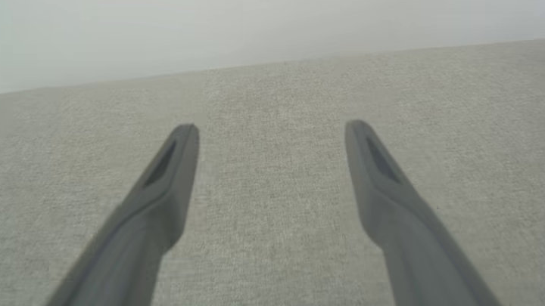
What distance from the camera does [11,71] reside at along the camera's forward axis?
0.589 meters

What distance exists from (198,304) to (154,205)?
4.80 inches

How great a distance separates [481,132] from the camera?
0.263 metres

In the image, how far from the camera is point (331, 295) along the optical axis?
0.184 m

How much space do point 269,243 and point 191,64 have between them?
442 millimetres

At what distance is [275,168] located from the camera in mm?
255

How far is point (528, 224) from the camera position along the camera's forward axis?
0.655 feet

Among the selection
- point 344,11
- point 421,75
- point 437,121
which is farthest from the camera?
point 344,11

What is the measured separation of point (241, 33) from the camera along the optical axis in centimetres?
55.7

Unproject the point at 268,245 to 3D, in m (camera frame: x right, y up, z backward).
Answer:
(-0.002, -0.050, -0.208)

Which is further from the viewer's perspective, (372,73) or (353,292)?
(372,73)

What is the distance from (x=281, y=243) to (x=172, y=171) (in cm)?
13.0

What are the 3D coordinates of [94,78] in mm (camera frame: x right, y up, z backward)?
(-286, 121, -599)

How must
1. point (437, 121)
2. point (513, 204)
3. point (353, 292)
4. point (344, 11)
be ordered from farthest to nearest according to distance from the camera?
point (344, 11) → point (437, 121) → point (513, 204) → point (353, 292)

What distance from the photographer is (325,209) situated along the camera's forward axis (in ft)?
0.733

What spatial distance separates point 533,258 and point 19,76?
0.699 m

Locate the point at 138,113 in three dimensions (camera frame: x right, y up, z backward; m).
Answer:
(-0.119, 0.036, -0.336)

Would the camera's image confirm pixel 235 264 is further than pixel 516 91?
No

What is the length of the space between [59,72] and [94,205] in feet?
1.465

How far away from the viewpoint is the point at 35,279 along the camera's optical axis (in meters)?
0.207

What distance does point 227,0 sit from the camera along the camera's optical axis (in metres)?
0.525

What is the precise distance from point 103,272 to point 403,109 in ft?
0.881

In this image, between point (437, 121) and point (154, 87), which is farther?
point (154, 87)
